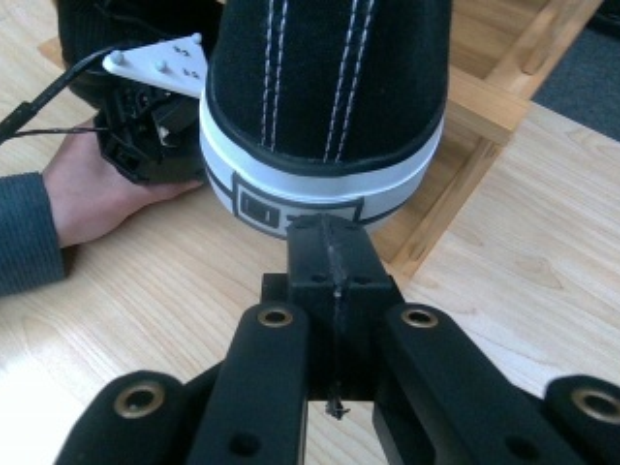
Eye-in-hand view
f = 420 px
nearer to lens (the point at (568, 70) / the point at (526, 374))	the point at (526, 374)
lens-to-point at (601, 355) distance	32.4 cm
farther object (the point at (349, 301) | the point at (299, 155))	the point at (299, 155)
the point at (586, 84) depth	137.5 cm
